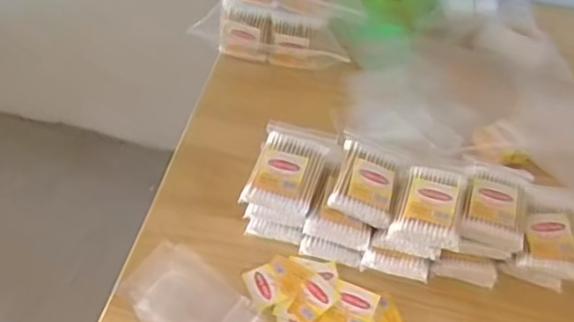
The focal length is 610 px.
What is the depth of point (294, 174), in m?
0.539
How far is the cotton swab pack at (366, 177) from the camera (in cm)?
54.2
